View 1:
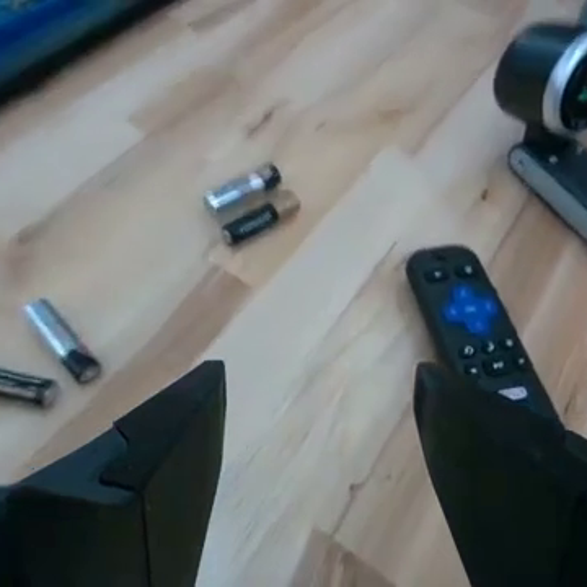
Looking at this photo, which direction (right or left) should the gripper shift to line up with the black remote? Right
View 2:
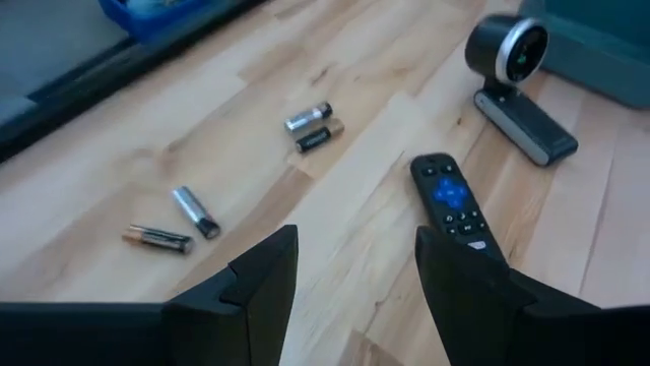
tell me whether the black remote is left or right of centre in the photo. Right
